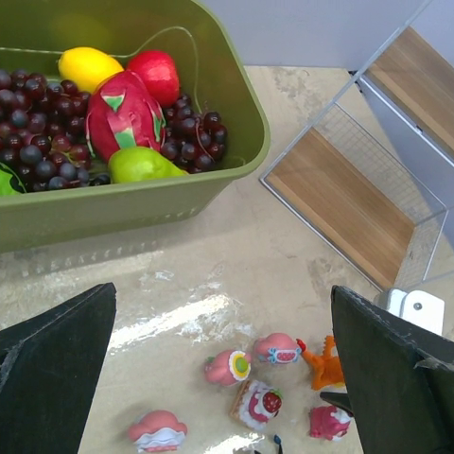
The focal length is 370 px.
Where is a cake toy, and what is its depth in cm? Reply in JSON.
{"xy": [158, 432], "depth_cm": 35.1}
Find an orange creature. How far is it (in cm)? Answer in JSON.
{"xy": [324, 364], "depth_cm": 50.2}
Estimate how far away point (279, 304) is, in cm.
53.8
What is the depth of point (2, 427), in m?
0.077
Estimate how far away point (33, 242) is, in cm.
40.4
